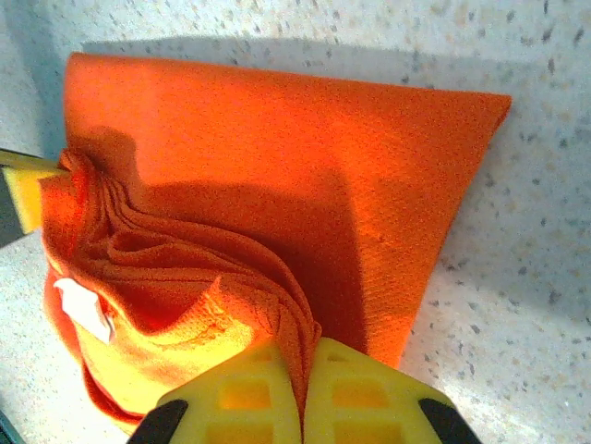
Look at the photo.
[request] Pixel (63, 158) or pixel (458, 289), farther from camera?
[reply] pixel (63, 158)
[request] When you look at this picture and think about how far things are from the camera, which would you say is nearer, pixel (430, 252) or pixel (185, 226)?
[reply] pixel (430, 252)
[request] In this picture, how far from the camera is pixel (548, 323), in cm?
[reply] ~9.9 centimeters
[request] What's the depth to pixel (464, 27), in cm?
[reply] ~9.9 centimeters
